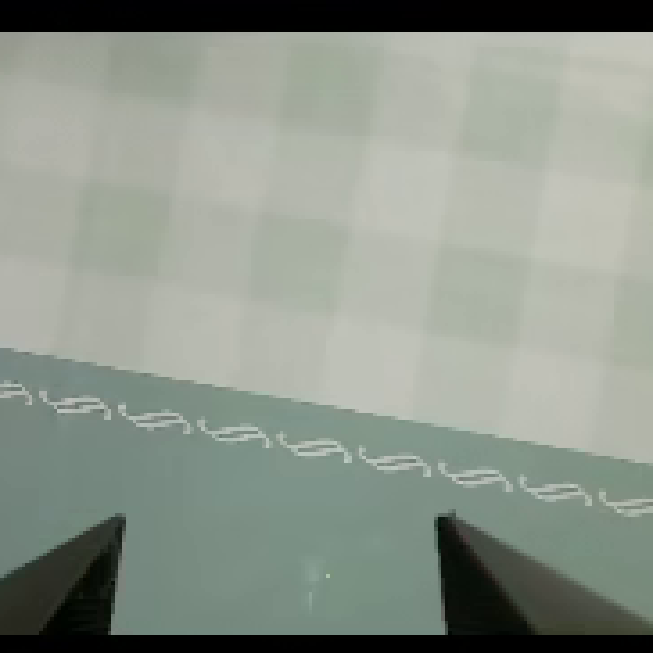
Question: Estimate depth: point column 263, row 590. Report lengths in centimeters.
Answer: It's 34.7 cm away.

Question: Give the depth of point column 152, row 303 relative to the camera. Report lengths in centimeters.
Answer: 36.0 cm or so.

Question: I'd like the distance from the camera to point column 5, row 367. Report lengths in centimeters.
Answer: Close to 35.2 cm.

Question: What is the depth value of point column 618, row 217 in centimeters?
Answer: 37.3 cm, roughly.

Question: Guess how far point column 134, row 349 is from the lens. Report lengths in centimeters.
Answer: That's 35.6 cm.

